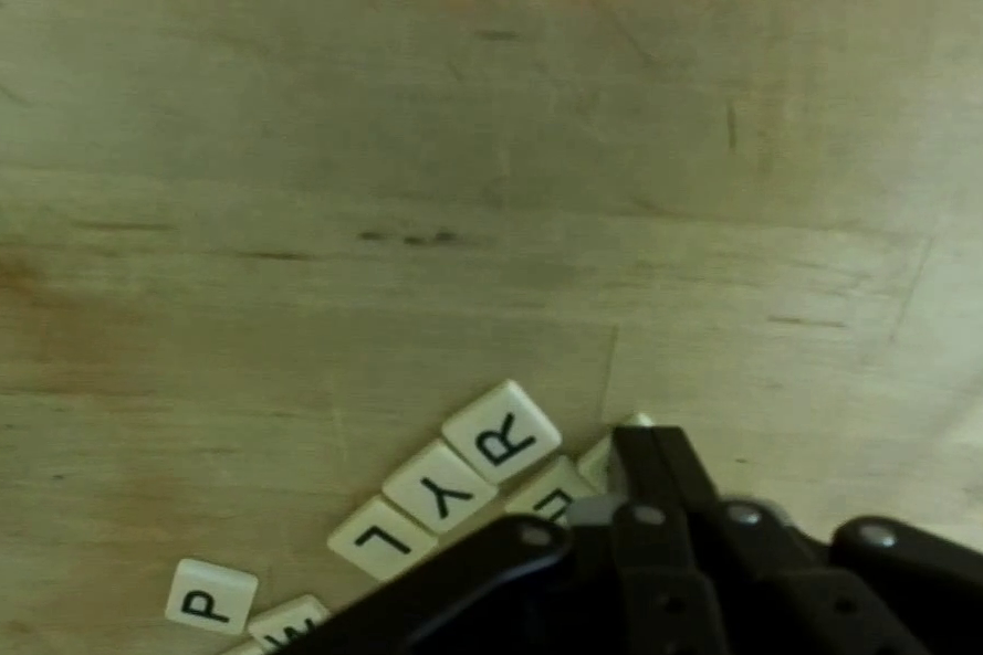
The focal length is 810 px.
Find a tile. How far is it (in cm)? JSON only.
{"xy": [504, 434], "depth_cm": 16.8}
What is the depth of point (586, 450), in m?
0.177
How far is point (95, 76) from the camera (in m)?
0.132
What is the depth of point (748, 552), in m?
0.118
